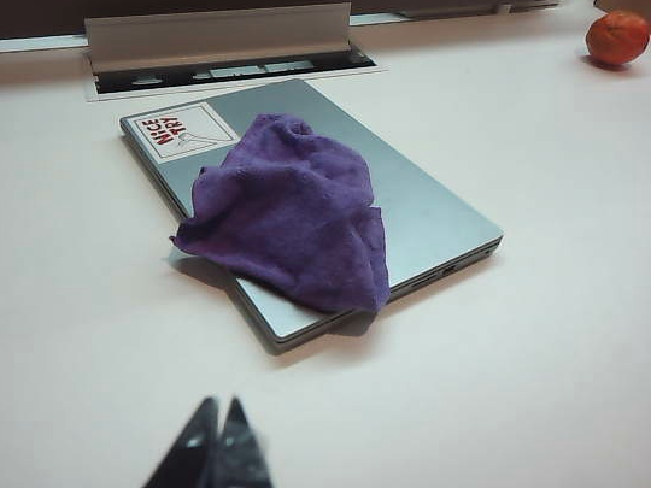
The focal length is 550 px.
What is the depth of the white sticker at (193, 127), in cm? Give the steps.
Physical span ≈ 8.7 cm
Endpoints: (144, 140), (223, 120)
Span in the image = √((223 - 144)² + (140 - 120)²) = 81 px
Depth = focal length · physical span / span in the image = 550 · 8.7 / 81 = 59.1 cm
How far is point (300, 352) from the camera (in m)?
0.38
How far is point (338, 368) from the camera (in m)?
0.37
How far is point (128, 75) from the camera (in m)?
0.70
